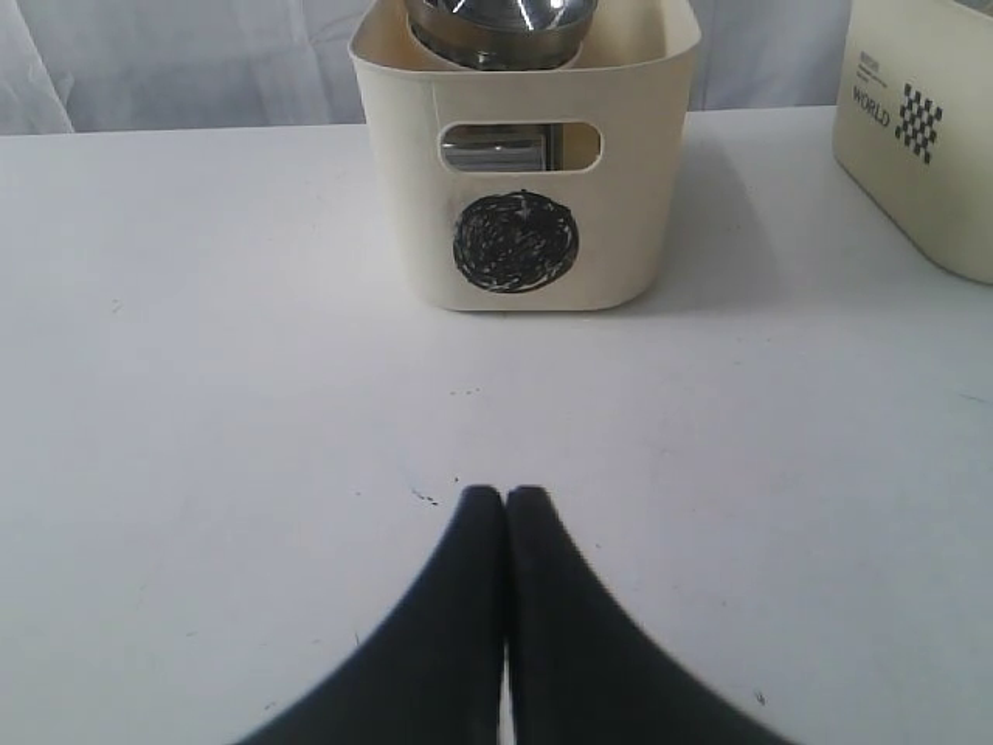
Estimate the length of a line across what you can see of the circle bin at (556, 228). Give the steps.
True span: about 15.7 cm
Edges: (374, 155), (678, 155)
Span in the image = 678 - 374 = 304 px
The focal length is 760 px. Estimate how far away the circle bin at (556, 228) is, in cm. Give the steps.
Depth = focal length * true span / span in the image = 760 * 15.7 / 304 = 39.2 cm
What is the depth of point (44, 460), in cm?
35.8
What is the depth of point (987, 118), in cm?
39.3
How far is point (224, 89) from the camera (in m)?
0.75
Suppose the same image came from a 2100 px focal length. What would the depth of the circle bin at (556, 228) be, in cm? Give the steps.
Depth = focal length * true span / span in the image = 2100 * 15.7 / 304 = 108.5 cm
